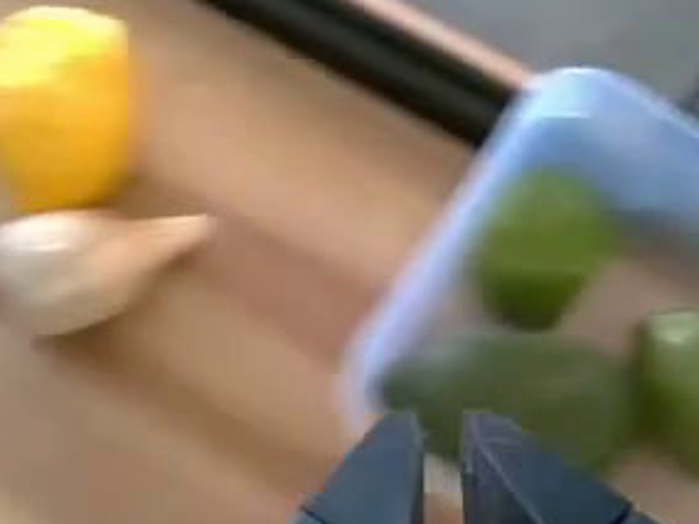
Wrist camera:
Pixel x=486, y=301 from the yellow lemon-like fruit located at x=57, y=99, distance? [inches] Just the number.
5.6
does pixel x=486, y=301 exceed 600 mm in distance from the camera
No
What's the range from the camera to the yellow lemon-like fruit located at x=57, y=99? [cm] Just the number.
24.2
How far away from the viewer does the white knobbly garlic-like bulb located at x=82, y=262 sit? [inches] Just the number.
9.1
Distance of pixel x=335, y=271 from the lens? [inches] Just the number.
10.7
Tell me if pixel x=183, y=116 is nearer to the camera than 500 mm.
Yes
